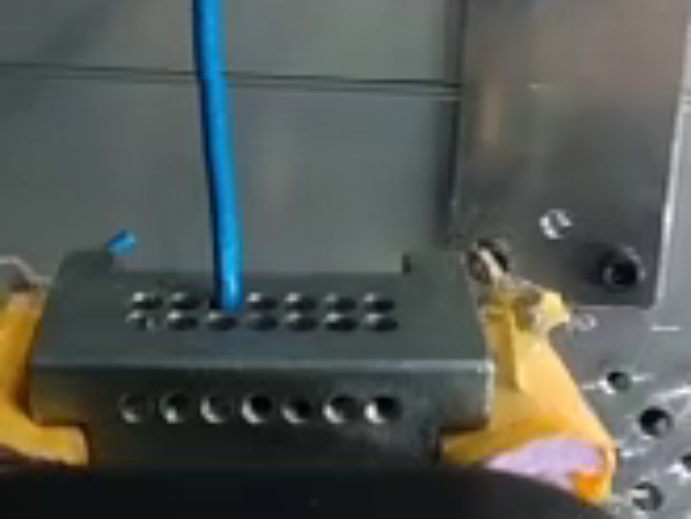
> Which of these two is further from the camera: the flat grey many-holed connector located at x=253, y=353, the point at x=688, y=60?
the point at x=688, y=60
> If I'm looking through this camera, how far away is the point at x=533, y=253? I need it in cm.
30.9 centimeters
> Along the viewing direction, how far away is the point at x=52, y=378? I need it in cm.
11.5 centimeters
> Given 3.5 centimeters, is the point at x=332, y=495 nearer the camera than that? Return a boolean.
false
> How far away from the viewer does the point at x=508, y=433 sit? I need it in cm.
11.5 centimeters
